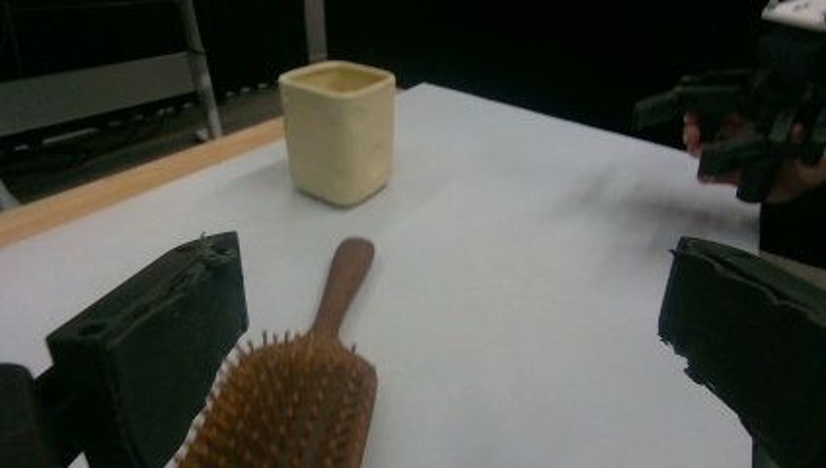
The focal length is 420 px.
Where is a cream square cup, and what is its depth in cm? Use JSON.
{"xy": [326, 162], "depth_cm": 37.5}
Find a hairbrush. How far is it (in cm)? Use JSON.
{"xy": [287, 410], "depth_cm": 20.0}
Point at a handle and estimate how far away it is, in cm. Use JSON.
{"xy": [351, 264], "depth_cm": 31.1}
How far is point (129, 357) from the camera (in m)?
0.055
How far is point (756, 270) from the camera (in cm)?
7.0
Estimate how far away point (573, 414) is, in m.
0.244
